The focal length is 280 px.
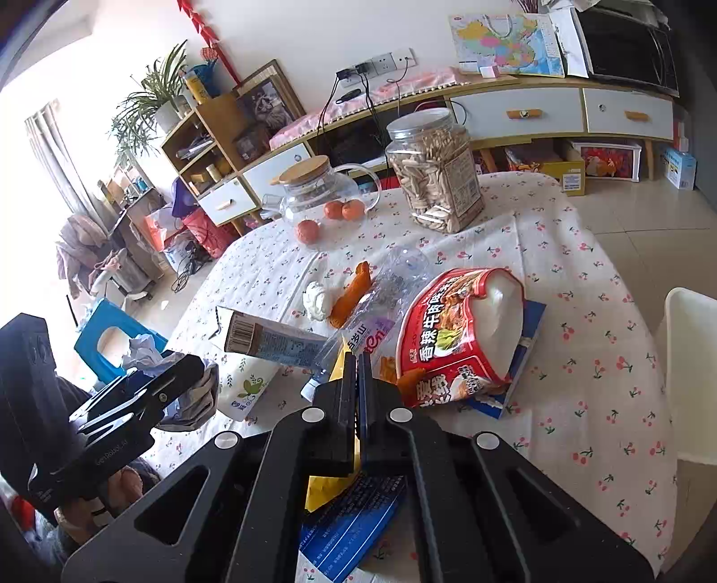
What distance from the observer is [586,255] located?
0.762 ft

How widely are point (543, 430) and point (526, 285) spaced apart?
14.6cm

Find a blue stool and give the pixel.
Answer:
[107, 340]

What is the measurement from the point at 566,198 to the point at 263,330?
1.370ft

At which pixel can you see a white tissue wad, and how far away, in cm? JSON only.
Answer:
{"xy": [316, 298], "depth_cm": 30.6}

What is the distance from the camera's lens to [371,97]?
78.8 centimetres

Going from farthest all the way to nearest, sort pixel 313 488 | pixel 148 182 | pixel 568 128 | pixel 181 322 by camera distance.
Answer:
pixel 148 182 > pixel 568 128 > pixel 181 322 > pixel 313 488

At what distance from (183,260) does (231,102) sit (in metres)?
1.243

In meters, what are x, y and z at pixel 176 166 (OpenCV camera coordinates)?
(-0.969, -0.675, 1.125)

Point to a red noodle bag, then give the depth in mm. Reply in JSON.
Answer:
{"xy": [453, 332], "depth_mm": 188}

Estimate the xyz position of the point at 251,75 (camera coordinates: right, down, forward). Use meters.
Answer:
(-0.518, -1.048, 0.950)

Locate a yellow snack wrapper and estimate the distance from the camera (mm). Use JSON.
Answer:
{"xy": [324, 491], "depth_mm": 141}

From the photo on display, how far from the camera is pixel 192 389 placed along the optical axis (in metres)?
0.154

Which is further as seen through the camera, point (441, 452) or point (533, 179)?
point (533, 179)

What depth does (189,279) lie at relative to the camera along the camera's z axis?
164.9 cm

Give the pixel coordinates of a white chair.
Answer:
(694, 376)

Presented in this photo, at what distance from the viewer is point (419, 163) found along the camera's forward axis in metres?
0.290

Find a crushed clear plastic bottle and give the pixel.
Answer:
(381,305)

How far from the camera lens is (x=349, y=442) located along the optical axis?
0.239 ft

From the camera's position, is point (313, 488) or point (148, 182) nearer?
point (313, 488)

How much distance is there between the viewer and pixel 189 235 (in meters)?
1.757

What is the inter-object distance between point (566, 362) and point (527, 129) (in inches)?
34.07

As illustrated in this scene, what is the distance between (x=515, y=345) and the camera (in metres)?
0.179
